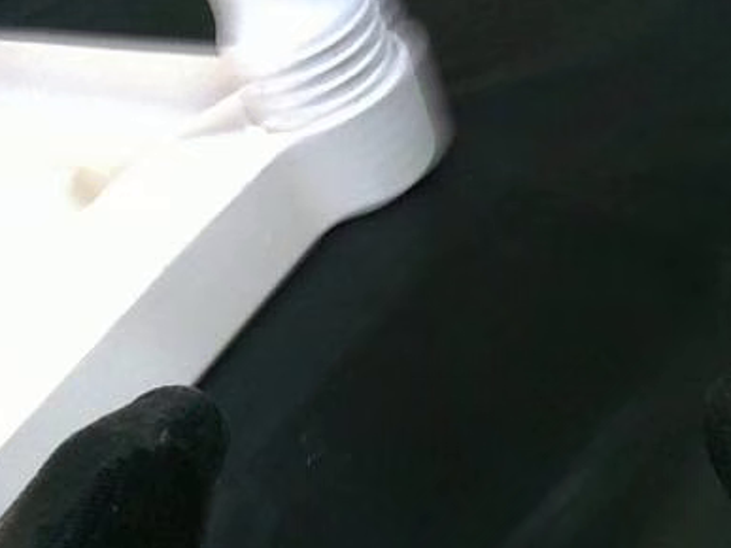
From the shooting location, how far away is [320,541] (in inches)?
7.58

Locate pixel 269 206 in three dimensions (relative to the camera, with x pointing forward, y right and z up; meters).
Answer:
(0.228, -0.027, 0.019)

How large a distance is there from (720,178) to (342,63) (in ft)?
0.377

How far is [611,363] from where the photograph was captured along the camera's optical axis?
0.656 ft

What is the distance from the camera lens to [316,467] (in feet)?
0.675

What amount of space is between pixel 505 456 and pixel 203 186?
11.0 cm

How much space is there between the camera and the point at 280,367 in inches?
9.20

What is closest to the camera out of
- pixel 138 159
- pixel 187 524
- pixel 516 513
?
pixel 187 524

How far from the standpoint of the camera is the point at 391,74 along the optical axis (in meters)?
0.227

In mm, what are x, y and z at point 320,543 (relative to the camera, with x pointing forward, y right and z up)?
(192, -11, -68)

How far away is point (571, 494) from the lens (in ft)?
0.601

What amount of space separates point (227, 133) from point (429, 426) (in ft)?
0.335

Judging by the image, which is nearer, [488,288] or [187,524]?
[187,524]

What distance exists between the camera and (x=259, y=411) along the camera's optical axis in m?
0.225

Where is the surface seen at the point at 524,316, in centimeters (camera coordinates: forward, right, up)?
(21.6, 4.4, -1.2)

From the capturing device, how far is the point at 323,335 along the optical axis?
0.236 meters

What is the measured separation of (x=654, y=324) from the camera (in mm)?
204

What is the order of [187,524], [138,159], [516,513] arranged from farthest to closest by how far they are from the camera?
[138,159], [516,513], [187,524]

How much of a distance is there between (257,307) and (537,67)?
0.447ft

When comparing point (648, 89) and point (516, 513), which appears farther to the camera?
point (648, 89)

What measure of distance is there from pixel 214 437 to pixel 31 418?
117 millimetres

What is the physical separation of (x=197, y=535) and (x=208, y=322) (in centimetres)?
13.9

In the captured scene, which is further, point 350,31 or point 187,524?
point 350,31
